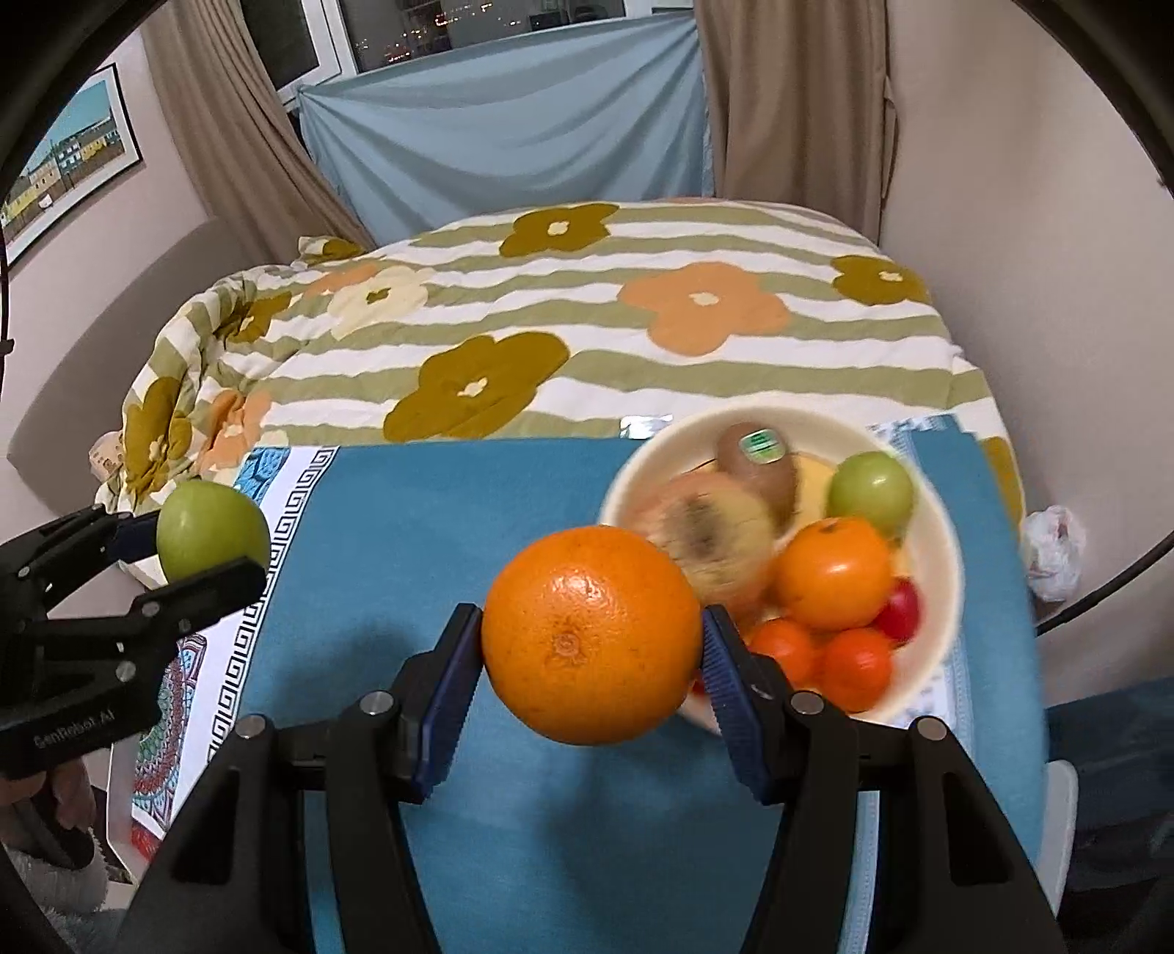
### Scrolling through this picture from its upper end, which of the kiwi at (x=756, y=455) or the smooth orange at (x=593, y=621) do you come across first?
The kiwi

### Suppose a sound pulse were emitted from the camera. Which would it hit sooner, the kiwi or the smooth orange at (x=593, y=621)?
The smooth orange

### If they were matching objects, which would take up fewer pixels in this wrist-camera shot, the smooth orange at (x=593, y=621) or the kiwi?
The kiwi

